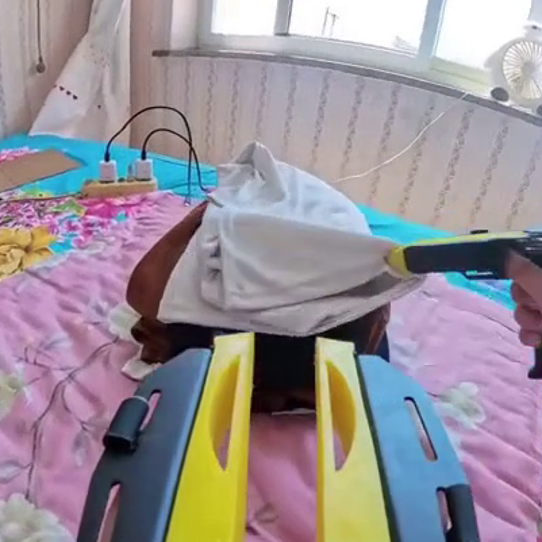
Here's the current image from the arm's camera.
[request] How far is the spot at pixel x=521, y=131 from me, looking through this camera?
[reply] 1216 mm
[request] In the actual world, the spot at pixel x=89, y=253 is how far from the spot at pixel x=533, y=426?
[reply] 852 mm
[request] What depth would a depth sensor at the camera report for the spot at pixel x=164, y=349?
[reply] 478 mm
